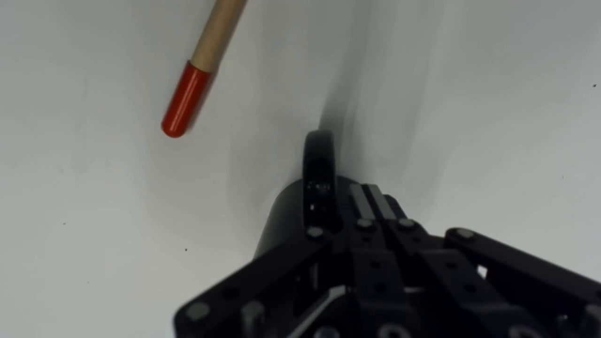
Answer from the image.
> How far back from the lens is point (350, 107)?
21.2 cm
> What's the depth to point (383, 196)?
15.6 cm
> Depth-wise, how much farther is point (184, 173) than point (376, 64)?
4.1 cm
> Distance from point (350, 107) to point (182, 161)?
12.0 cm
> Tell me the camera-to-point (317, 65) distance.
20.5 cm
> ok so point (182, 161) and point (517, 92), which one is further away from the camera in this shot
point (182, 161)
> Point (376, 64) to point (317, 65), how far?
3.4 cm
